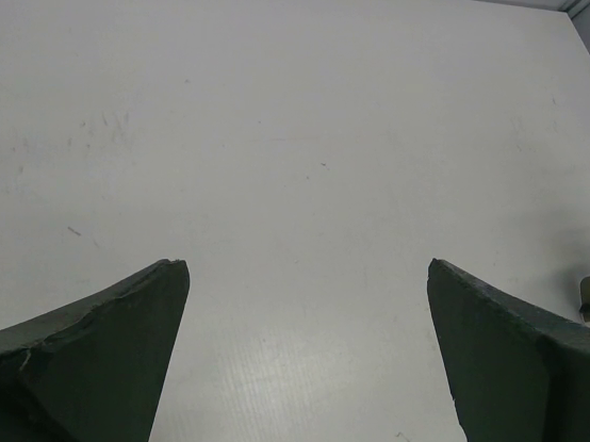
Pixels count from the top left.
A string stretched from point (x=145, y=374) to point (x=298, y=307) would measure 29.6 cm.
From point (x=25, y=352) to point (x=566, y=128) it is 76.7 cm.
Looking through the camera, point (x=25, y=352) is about 6.9 cm away.
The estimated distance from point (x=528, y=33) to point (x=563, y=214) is 34.8 cm.
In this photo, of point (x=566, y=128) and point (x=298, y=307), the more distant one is point (x=566, y=128).
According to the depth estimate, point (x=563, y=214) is 57.3 cm from the camera.
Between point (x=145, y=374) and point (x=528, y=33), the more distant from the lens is point (x=528, y=33).
